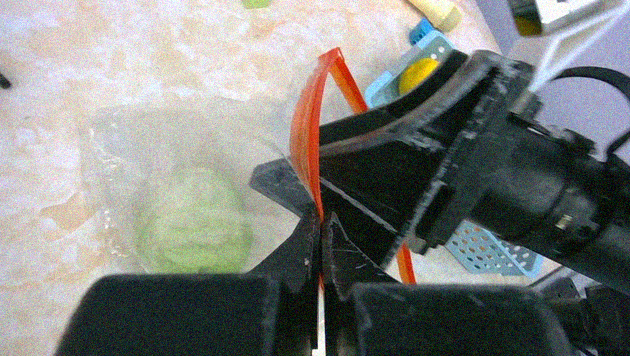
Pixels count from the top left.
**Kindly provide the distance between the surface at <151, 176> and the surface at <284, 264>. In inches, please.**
11

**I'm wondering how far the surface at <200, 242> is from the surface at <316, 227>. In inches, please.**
9

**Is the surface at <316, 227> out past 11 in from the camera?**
No

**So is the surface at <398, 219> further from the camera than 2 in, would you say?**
Yes

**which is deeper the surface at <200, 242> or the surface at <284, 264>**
surface at <200, 242>

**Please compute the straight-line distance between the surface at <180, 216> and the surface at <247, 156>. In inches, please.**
4

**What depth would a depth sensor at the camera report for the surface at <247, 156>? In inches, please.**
14

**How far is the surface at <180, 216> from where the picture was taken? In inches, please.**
12

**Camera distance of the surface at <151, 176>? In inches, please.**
12

